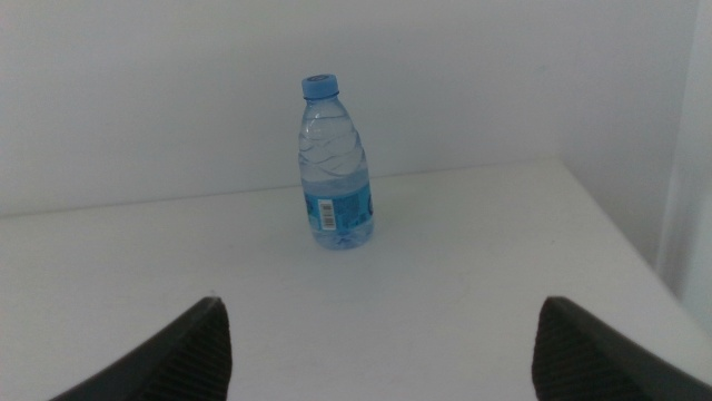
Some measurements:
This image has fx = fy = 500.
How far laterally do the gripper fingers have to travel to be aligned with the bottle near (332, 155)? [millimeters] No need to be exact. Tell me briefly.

29 mm left, roughly.

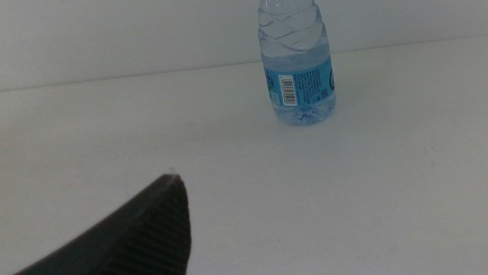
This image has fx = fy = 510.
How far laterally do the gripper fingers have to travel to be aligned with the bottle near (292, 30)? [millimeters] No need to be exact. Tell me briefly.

29 mm left, roughly.

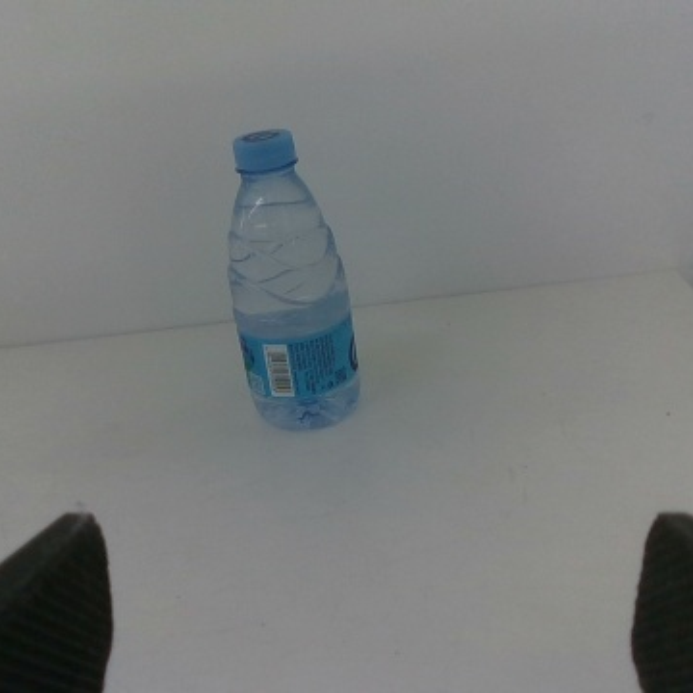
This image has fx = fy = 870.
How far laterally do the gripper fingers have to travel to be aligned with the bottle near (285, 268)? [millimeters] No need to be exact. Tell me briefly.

29 mm left, roughly.

